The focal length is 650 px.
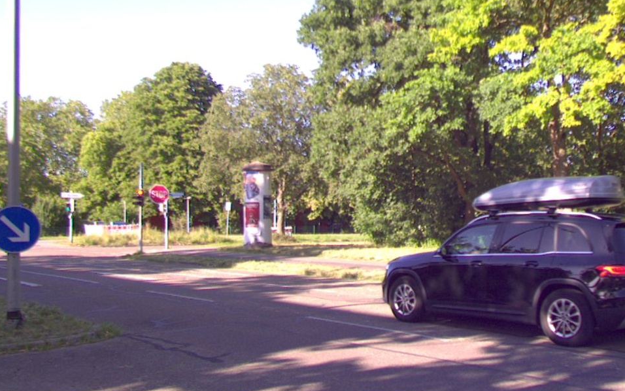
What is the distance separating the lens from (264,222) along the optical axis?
32693 mm

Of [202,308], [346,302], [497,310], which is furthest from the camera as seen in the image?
[346,302]

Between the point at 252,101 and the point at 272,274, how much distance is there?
21808 mm

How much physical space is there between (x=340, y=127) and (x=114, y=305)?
13818 millimetres

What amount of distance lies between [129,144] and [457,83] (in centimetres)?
5608

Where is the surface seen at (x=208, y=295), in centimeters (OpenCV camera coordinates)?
(-216, 207, 1429)

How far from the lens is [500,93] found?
19.0 m

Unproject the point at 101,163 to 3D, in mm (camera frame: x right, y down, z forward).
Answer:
(-22040, -3242, 73453)

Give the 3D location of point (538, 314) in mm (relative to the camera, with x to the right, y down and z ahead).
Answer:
(2878, 1472, 8003)

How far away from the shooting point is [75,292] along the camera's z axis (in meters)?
15.3

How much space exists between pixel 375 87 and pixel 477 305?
1670cm

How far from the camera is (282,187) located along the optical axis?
4328 centimetres

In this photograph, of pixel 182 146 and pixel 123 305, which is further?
pixel 182 146

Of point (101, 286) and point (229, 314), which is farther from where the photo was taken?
point (101, 286)

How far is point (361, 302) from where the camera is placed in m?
12.7

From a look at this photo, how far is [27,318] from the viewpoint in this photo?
9.29 meters

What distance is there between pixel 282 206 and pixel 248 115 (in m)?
6.78

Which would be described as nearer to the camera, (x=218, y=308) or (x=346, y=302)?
(x=218, y=308)

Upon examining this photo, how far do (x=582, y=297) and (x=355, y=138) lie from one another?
16256 millimetres

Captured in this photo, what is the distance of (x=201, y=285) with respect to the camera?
17.1 metres

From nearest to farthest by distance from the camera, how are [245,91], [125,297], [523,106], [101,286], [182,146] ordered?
[125,297] → [101,286] → [523,106] → [245,91] → [182,146]

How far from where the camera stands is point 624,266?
716 cm

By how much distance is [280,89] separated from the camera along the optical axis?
39760 millimetres
